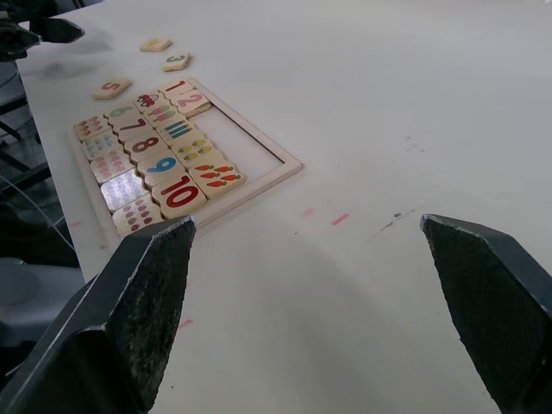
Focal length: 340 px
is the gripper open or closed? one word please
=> open
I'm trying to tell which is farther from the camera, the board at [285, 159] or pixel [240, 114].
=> That's pixel [240, 114].
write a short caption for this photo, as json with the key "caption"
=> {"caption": "a robot gripper over a white table with a wooden number puzzle and a few loose pieces"}
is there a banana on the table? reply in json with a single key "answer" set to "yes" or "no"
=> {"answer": "no"}
